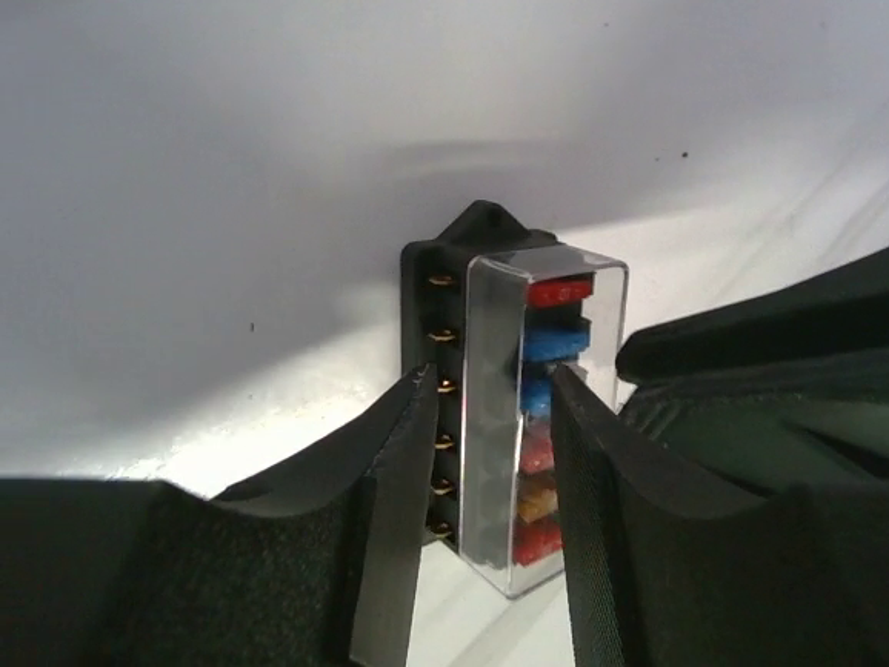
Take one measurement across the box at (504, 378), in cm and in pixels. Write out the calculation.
True size ≈ 10.4 cm
Edge pixels: (485, 579), (519, 224)
Apparent size = √((519 − 485)² + (579 − 224)²) = 357 px
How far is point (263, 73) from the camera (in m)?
0.131
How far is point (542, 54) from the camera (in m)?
0.176
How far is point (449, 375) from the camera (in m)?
0.164
